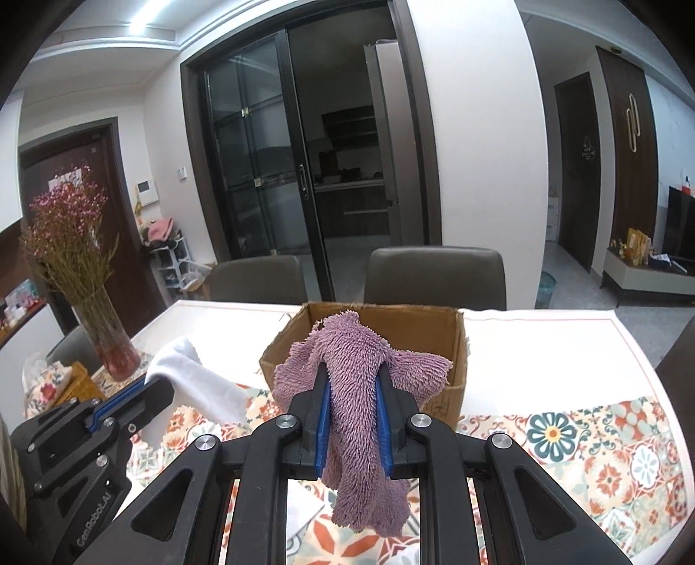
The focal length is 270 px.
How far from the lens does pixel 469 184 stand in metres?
1.130

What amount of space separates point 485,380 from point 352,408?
391 millimetres

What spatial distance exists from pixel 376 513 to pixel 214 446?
0.081 m

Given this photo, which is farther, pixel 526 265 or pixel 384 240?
pixel 384 240

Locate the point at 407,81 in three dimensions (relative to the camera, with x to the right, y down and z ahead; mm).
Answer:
(293, -1149, 1046)

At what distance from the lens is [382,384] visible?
9.8cm

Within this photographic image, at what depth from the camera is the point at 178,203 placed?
5.388 feet

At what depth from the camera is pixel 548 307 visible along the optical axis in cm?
163.8

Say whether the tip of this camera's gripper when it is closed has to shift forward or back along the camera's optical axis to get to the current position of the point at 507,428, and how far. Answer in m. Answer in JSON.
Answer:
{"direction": "forward", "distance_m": 0.180}

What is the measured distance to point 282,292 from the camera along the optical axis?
30.25 inches

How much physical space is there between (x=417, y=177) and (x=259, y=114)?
1041 millimetres

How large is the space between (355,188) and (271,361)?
323.2cm

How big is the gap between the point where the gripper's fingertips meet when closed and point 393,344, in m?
0.273

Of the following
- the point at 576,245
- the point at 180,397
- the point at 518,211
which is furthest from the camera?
the point at 576,245

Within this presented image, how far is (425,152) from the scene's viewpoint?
1116 millimetres

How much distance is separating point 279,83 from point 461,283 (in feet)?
4.949

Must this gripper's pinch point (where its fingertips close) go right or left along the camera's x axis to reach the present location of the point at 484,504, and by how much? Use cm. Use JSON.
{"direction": "right", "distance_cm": 3.7}

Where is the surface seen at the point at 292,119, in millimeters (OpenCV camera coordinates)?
(-340, -1029, 1252)

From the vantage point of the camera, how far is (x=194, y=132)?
4.432ft

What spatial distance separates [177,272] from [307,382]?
2.085 m

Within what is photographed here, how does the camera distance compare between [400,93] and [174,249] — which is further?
[174,249]

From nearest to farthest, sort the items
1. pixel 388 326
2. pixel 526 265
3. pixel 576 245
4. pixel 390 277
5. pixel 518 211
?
pixel 388 326
pixel 390 277
pixel 518 211
pixel 526 265
pixel 576 245

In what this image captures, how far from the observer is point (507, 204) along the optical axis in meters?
1.113

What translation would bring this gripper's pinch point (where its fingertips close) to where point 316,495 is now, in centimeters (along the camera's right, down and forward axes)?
(-4.7, 21.4, 14.6)

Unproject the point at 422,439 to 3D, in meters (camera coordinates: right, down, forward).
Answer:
(0.022, 0.043, 0.072)

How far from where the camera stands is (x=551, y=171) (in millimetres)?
2416

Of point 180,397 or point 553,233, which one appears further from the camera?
point 553,233
